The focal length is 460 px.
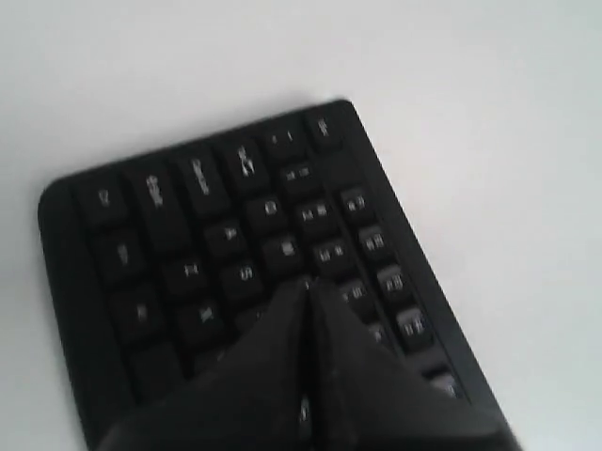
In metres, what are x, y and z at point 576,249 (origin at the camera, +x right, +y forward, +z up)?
(0.136, 0.230, -0.021)

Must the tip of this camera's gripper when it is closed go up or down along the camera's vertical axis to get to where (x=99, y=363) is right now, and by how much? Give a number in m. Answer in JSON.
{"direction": "down", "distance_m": 0.023}

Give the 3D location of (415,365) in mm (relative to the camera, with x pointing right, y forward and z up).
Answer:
(45, 181, -62)

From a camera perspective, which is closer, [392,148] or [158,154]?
[158,154]

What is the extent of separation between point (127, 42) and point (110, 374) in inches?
5.81

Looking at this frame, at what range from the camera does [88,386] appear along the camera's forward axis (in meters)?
0.17

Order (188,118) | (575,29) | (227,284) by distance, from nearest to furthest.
(227,284)
(188,118)
(575,29)

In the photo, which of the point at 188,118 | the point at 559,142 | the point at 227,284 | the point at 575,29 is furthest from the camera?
the point at 575,29

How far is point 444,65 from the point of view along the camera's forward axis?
0.816 feet

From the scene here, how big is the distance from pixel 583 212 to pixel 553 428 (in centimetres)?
10.5

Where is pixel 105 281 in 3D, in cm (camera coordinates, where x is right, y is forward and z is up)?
(-7.2, 17.3, -2.8)

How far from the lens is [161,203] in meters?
0.18

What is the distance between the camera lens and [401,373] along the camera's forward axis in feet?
0.23

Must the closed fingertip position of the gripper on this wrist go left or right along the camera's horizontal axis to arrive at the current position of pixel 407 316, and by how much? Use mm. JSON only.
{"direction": "right", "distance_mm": 41}

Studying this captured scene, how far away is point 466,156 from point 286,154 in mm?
98

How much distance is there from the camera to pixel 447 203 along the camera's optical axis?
226 mm

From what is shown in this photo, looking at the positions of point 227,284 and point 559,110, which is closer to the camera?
point 227,284

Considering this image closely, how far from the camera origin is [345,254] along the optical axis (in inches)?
7.38

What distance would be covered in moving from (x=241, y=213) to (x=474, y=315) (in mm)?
116

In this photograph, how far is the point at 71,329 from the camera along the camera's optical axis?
171 millimetres

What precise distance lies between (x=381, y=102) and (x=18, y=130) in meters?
0.17

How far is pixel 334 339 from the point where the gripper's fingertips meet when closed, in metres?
0.04

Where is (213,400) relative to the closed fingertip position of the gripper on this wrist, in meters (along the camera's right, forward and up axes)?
(-0.013, -0.058, 0.008)

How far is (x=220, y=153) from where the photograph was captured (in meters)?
0.19

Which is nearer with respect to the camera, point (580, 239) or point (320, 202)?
point (320, 202)

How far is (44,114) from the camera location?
203mm

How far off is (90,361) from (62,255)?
4.1 centimetres
